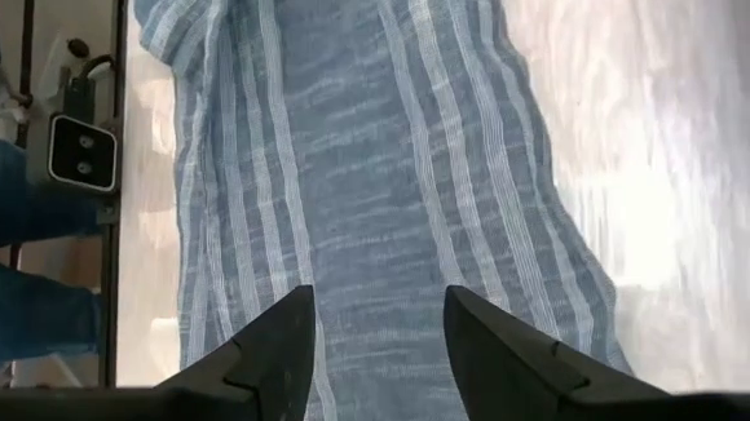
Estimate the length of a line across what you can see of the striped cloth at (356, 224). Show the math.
Physical size ≈ 22.1 cm
Edges: (181, 248), (558, 197)
Size in the image = √((558 - 181)² + (248 - 197)²) = 380 px
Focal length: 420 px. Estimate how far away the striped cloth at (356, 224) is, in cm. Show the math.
Depth = focal length × physical size / size in the image = 420 × 22.1 / 380 = 24.4 cm
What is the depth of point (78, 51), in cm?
159.6
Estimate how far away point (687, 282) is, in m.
0.168
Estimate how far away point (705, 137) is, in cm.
17.1
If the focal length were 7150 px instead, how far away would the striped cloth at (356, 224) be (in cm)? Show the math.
Depth = focal length × physical size / size in the image = 7150 × 22.1 / 380 = 415.8 cm
